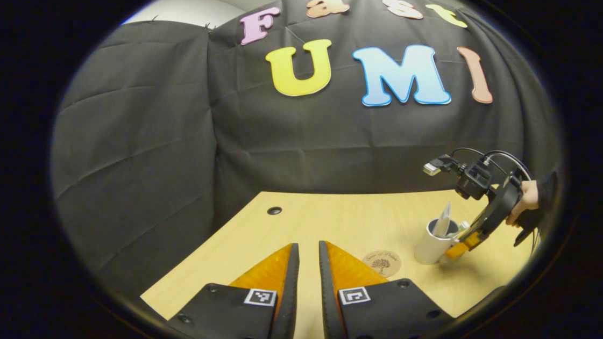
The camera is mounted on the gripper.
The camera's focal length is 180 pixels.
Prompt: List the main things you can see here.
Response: Table, cup, coaster, grippers, hand, colorful letters, black curtain

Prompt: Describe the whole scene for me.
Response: A gripper with orange fingers points toward a light wooden surface, seen through a wide fisheye lens. On the right, a person's hand holds another device near a pale container. Dark fabric hangs behind, decorated with large, brightly colored letters.

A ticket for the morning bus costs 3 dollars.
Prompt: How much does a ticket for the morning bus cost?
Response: A ticket for the morning bus costs 3 dollars.

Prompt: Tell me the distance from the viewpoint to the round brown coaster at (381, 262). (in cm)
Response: roughly 33.4 cm

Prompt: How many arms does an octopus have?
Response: An octopus has eight arms.

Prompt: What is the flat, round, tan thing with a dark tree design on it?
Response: A coaster

